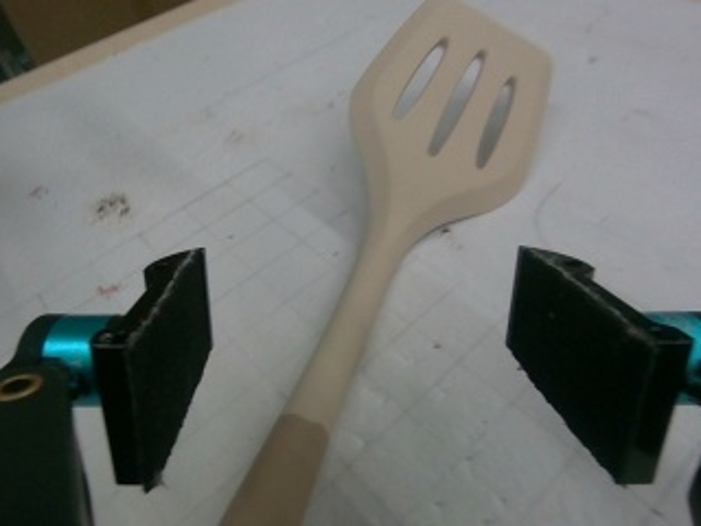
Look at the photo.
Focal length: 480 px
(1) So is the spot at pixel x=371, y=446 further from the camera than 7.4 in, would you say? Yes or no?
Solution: no
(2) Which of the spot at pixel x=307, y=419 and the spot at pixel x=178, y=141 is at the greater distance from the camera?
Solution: the spot at pixel x=178, y=141
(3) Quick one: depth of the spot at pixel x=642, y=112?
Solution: 9.1 in
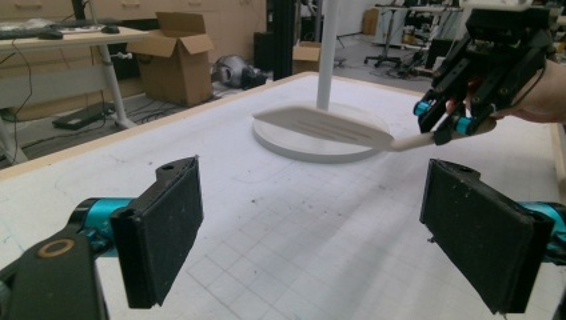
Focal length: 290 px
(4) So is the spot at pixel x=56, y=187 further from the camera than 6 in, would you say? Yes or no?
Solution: yes
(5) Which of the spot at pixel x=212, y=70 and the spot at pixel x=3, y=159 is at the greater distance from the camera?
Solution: the spot at pixel x=212, y=70
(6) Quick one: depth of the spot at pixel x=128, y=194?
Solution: 12.3 in
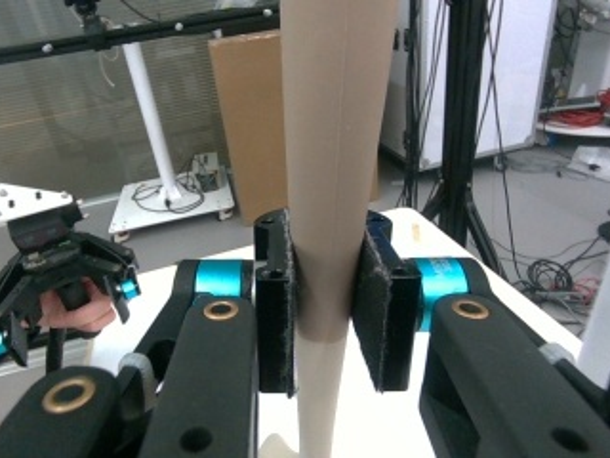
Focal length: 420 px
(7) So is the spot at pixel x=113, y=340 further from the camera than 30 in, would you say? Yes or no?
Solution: no
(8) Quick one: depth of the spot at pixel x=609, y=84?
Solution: 101.6 in
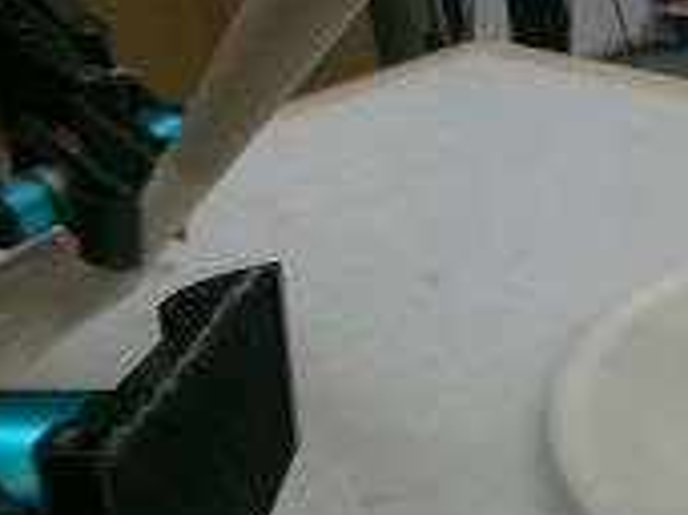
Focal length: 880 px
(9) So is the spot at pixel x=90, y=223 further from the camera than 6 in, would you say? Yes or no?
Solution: yes
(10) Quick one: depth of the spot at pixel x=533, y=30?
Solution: 60.8 in
